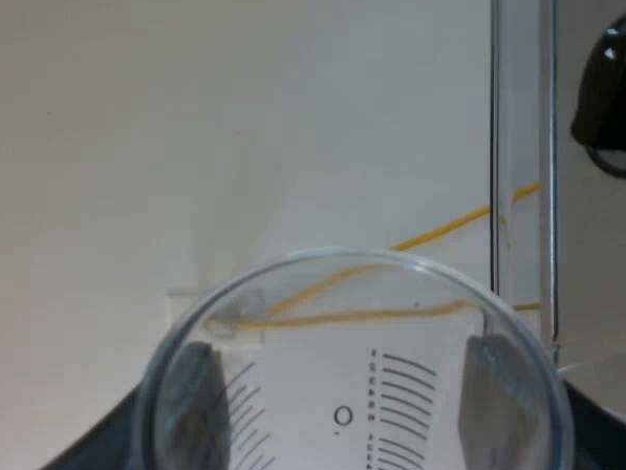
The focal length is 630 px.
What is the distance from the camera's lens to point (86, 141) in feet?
2.824

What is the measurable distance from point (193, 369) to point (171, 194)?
789 mm

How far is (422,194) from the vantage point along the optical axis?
881 millimetres

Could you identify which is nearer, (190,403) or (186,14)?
(190,403)

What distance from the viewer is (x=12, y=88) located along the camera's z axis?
84.5cm

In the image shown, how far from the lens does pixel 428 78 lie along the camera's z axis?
0.881 meters

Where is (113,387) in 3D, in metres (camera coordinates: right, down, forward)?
(-0.268, 0.206, 0.865)

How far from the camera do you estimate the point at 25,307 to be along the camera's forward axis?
2.810 ft

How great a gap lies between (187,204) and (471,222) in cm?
39.8

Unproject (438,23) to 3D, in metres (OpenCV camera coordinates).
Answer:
(0.173, -0.291, 0.883)

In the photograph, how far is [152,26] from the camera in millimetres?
862

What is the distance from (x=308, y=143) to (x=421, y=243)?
8.22 inches

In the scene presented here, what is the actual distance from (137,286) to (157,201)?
11.9cm

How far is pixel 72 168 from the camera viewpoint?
86.1cm

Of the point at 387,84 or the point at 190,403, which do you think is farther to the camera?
the point at 387,84

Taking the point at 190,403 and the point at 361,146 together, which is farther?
the point at 361,146

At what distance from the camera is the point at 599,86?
0.134 meters
